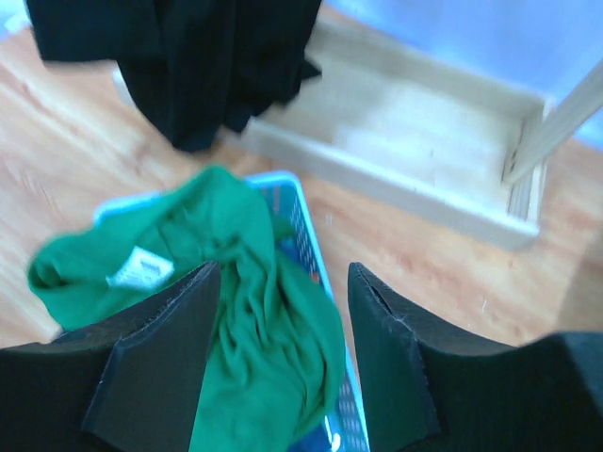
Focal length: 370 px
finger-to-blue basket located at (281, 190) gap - 10.3 inches
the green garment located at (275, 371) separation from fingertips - 3.7 inches
